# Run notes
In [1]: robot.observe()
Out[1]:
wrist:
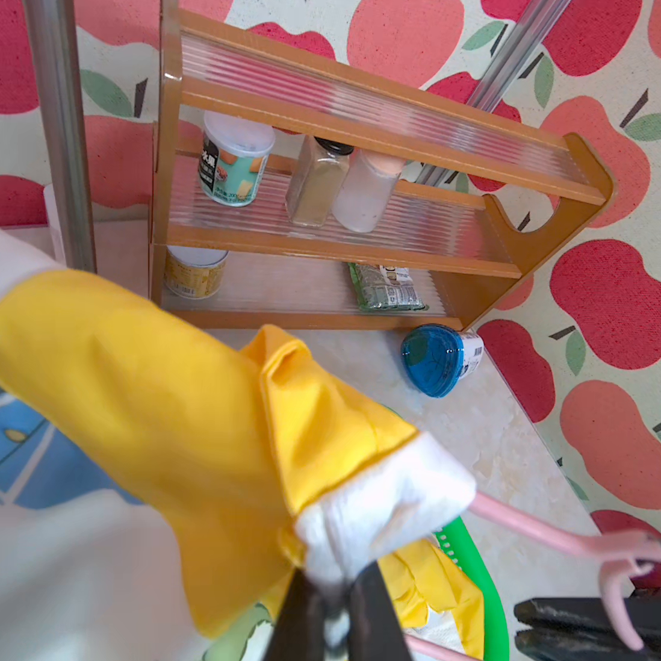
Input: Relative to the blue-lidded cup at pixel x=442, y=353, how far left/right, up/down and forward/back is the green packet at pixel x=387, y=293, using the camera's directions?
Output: 71 mm left, 82 mm up, 55 mm forward.
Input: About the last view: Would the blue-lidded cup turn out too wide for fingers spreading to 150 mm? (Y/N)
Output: N.
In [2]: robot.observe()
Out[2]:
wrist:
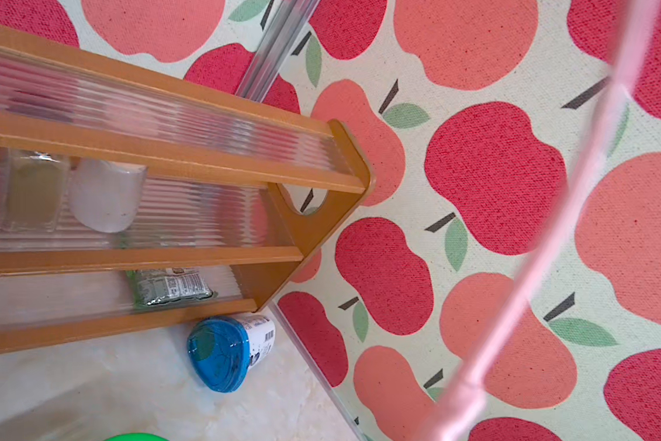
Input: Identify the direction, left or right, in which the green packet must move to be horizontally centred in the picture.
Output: Right.
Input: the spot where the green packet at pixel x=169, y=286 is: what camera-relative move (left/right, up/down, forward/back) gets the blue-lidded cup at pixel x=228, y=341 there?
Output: 86 mm left, 68 mm up, 29 mm forward.
